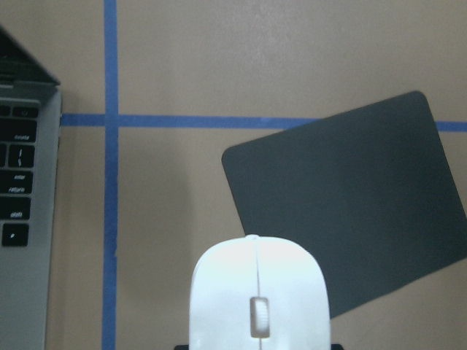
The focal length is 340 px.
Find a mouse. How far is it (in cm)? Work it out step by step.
Location: (249, 277)
Endpoints: (190, 292), (326, 292)
Span in pixels = 326 - 190 = 136 px
Physical span ≈ 5.8 cm
Depth = focal length · physical span / span in pixels = 340 · 5.8 / 136 = 14.5 cm
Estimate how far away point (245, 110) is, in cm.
29.2
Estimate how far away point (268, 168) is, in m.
0.291
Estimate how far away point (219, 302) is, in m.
0.139
